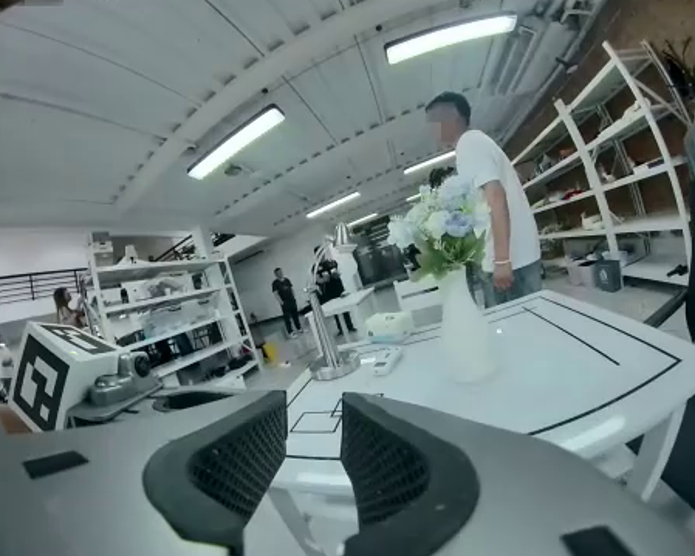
1. The spot at pixel <451, 330> — depth?
(A) 1.3 ft
(B) 0.7 ft
(C) 0.4 ft
(D) 2.2 ft
(A) 1.3 ft
2. Q: distance between the spot at pixel <136, 298> and the spot at pixel <451, 330>?
(A) 10.7 ft
(B) 15.2 ft
(C) 21.5 ft
(A) 10.7 ft
3. Say the depth of the spot at pixel <242, 168>.
(A) 7.4 ft
(B) 3.5 ft
(C) 1.7 ft
(D) 15.7 ft
(A) 7.4 ft
4. How far into the scene is the spot at pixel <304, 130>, counting from the camera?
(A) 5.7 ft
(B) 8.7 ft
(B) 8.7 ft
5. distance camera the spot at pixel <144, 160>
(A) 5.9 ft
(B) 10.1 ft
(A) 5.9 ft
6. The spot at pixel <322, 62> — depth?
(A) 5.4 ft
(B) 2.8 ft
(A) 5.4 ft
